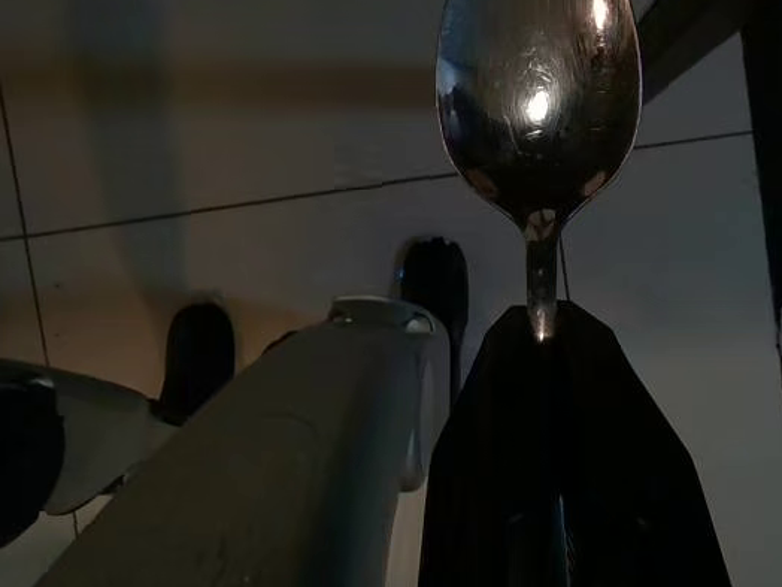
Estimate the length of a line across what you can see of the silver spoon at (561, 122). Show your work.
True span ≈ 3.5 cm
Opposite edges: (440, 122), (637, 122)
Apparent span = 637 - 440 = 197 px
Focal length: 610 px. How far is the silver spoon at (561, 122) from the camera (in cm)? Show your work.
Depth = focal length × true span / apparent span = 610 × 3.5 / 197 = 10.8 cm
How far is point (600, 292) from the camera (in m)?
0.64
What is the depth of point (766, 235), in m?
0.63
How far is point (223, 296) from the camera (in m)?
0.64
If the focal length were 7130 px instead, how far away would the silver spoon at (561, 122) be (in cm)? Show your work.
Depth = focal length × true span / apparent span = 7130 × 3.5 / 197 = 126.7 cm
